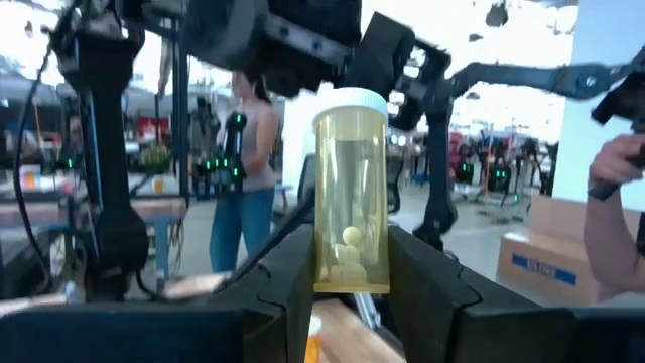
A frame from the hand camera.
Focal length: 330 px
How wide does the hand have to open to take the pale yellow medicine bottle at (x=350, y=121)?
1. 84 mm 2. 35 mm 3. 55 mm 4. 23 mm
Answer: 4
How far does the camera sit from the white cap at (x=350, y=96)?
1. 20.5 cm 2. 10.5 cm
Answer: 2
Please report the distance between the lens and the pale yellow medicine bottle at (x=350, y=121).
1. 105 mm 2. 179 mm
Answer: 1
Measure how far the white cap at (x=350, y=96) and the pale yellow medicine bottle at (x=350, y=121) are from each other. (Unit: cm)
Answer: 0.8 cm
